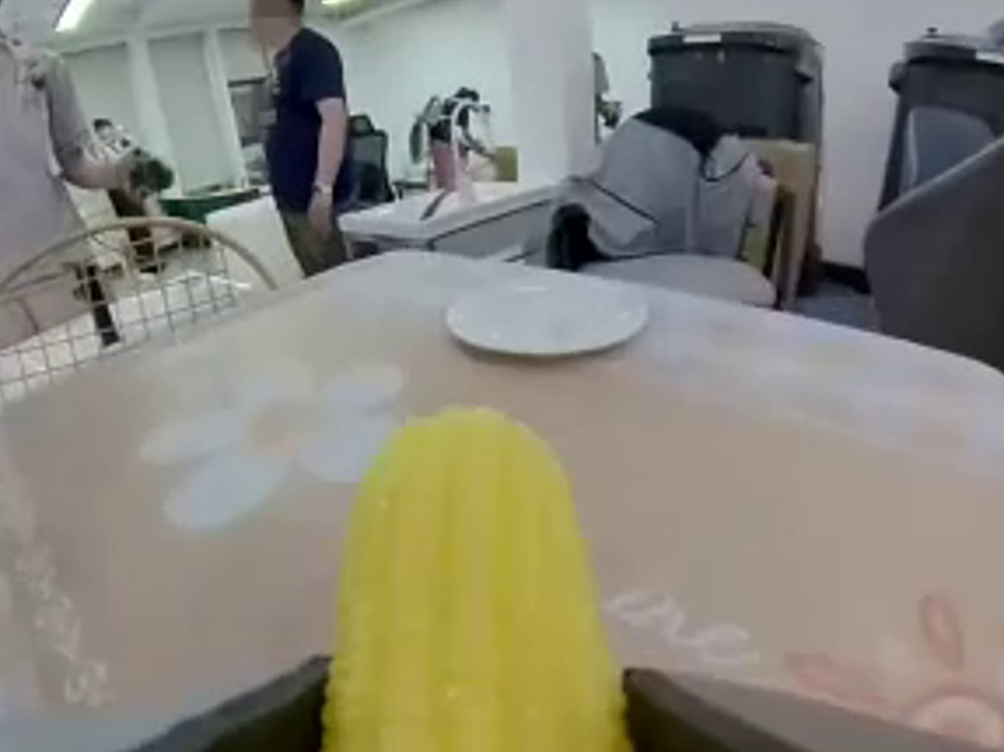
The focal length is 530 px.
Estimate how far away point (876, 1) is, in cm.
148.0
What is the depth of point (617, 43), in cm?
457.5
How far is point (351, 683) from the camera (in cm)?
8.0
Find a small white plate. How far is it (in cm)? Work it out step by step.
Position in the image: (519, 316)
Edge pixels: (449, 320), (645, 320)
Size in pixels = 645 - 449 = 196 px
Real size ~ 14.9 cm
Depth = focal length * real size / size in pixels = 530 * 14.9 / 196 = 40.3 cm
